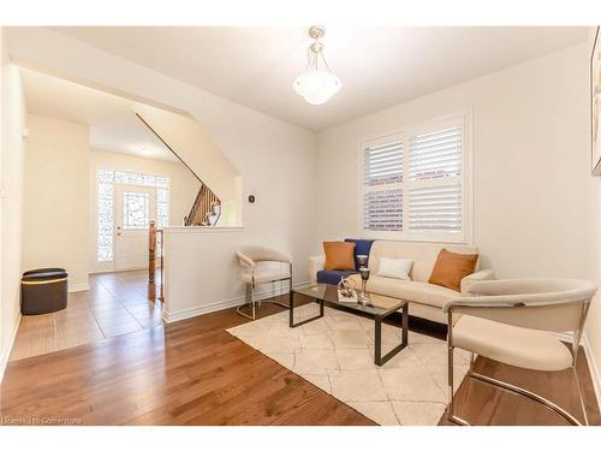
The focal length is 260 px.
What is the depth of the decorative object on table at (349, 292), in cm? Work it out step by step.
Edges: (347, 277), (347, 303)
True span ≈ 25.6 cm
Span in pixels = 303 - 277 = 26 px
Depth = focal length × true span / span in pixels = 260 × 25.6 / 26 = 256.0 cm
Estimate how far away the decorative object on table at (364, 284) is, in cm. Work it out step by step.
Edges: (364, 267), (364, 305)
True span ≈ 36.5 cm
Span in pixels = 305 - 267 = 38 px
Depth = focal length × true span / span in pixels = 260 × 36.5 / 38 = 249.7 cm
